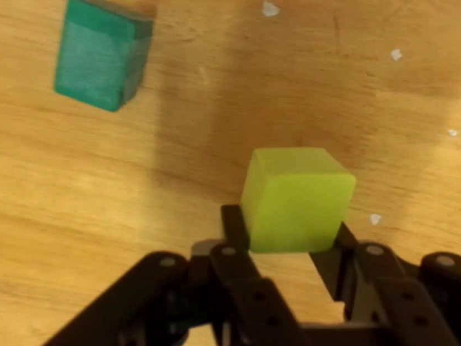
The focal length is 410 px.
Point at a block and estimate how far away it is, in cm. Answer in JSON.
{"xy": [299, 185], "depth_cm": 13.5}
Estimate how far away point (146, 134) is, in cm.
21.5
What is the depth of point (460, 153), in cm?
20.9
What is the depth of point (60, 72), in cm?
16.4
